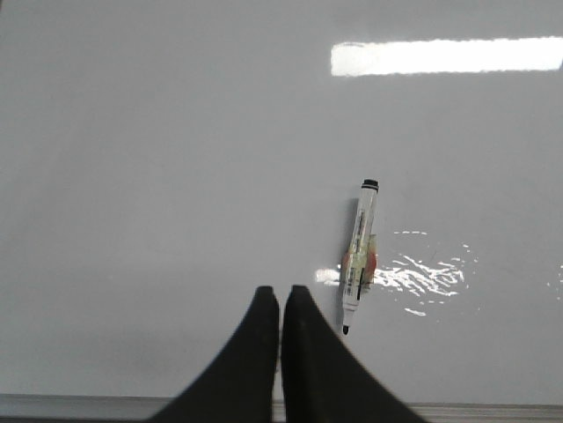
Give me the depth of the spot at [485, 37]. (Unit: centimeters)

45.8

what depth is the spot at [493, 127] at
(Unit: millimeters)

433

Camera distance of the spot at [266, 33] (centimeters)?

46.0

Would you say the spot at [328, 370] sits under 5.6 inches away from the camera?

yes

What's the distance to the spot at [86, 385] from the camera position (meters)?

0.382

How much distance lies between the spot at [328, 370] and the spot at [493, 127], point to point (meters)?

0.421

